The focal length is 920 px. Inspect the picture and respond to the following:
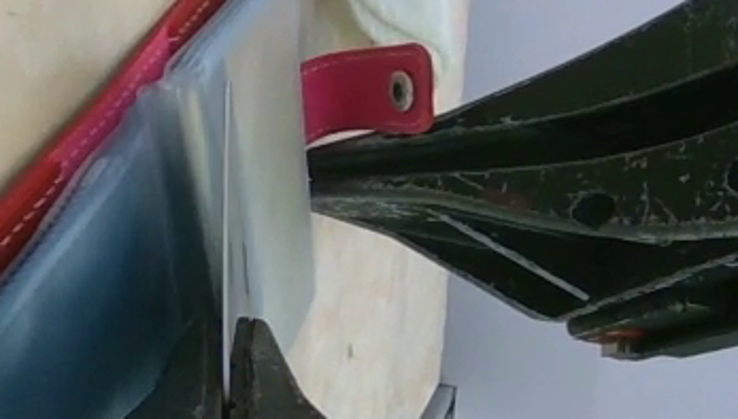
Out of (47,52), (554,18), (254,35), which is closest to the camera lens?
(47,52)

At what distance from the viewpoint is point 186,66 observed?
159 mm

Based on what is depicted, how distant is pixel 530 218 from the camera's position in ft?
0.70

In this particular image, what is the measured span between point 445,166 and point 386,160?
0.01 metres

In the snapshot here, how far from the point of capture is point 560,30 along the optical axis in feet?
2.17

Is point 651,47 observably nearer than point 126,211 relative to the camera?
No

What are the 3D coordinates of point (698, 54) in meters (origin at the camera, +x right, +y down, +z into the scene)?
(0.065, -0.031, 0.197)

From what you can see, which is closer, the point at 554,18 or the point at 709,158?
the point at 709,158

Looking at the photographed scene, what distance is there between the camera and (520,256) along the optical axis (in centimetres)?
23.9

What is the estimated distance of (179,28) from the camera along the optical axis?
0.16m

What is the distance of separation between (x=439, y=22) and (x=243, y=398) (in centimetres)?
23.1

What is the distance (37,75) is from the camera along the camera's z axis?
12.2cm

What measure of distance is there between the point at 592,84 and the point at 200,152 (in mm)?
96

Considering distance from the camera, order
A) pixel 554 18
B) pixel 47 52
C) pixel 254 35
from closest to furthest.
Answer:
pixel 47 52 < pixel 254 35 < pixel 554 18

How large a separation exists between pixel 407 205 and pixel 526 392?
48.5 cm

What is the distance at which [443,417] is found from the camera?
65.8cm

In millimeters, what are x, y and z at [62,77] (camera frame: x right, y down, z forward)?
(-44, -19, 128)

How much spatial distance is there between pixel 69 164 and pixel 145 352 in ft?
0.11

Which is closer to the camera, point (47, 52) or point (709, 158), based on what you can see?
point (47, 52)

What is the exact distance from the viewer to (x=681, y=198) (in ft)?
0.63

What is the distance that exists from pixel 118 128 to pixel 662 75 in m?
0.12

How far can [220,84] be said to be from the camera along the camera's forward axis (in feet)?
0.55

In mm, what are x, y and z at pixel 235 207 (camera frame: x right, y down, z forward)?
(-27, 0, 179)
